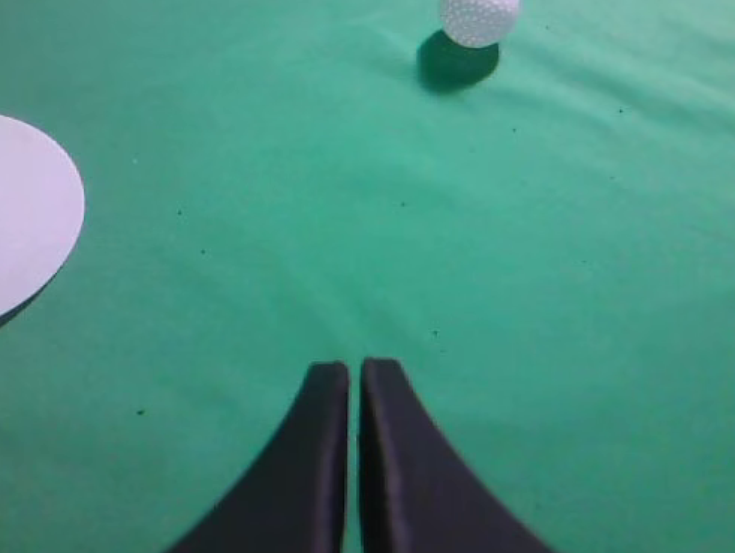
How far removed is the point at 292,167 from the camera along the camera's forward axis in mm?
342

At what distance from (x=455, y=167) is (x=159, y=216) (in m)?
0.14

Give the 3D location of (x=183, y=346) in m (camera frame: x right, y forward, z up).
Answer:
(-0.074, 0.296, -0.028)

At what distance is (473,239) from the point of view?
32.3 centimetres

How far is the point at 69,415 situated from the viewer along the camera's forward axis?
0.28m

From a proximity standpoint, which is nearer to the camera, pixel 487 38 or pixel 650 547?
pixel 650 547

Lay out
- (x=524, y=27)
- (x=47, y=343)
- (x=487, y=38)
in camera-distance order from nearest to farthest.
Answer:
(x=47, y=343) → (x=487, y=38) → (x=524, y=27)

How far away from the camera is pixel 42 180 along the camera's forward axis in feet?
1.09

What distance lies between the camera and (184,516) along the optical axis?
0.27m

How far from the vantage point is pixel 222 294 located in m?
0.31

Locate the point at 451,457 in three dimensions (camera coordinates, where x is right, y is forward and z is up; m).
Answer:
(0.010, 0.090, -0.021)

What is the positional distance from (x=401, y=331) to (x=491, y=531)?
0.23 m

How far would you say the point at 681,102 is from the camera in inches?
14.24

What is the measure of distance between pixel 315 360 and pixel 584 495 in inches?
4.29

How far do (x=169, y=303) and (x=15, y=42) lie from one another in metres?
0.19

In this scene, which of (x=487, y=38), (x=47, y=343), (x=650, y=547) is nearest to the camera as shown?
(x=650, y=547)

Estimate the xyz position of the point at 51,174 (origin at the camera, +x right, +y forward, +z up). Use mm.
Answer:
(-145, 334, 47)

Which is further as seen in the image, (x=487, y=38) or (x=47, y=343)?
(x=487, y=38)

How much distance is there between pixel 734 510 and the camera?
26.8 centimetres

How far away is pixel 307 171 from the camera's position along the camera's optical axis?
341 millimetres

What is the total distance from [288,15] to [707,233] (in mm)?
237

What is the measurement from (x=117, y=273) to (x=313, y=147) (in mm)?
107

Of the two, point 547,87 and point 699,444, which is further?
point 547,87
